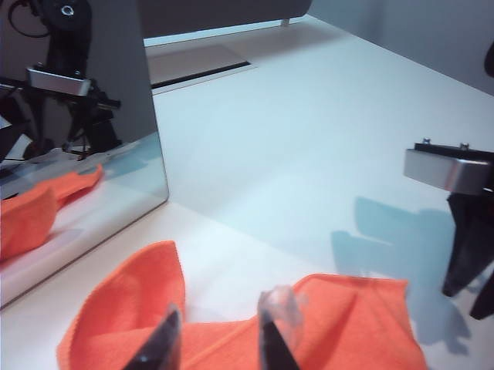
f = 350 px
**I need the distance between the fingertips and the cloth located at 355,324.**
From the fingertips, the distance to the cloth located at 355,324 comes to 0.240m.

